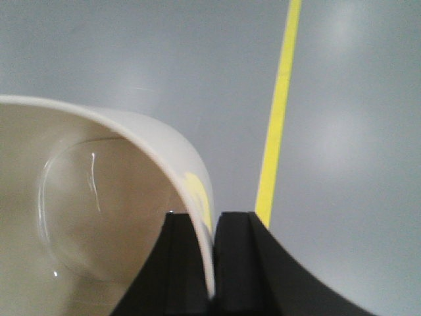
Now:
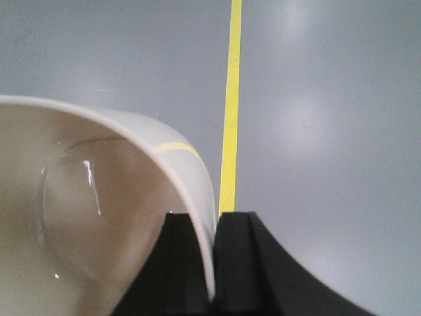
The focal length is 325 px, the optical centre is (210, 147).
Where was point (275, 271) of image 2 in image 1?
on the gripper
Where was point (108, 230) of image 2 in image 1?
hidden
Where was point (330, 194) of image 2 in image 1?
[369, 219]
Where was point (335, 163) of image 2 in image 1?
[379, 187]
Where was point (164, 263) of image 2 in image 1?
on the gripper
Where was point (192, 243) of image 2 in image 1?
on the gripper
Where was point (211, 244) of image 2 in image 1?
on the gripper
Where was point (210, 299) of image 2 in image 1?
on the gripper
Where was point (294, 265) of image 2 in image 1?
on the gripper
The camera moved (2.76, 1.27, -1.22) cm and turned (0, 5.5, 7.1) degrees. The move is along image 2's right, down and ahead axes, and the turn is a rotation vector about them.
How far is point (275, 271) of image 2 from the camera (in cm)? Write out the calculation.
In image 1: it moves with the camera, so can't triangulate
Estimated depth ≈ 7.9 cm
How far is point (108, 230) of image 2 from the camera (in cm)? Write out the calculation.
In image 1: hidden, so can't triangulate
Estimated depth ≈ 18.4 cm
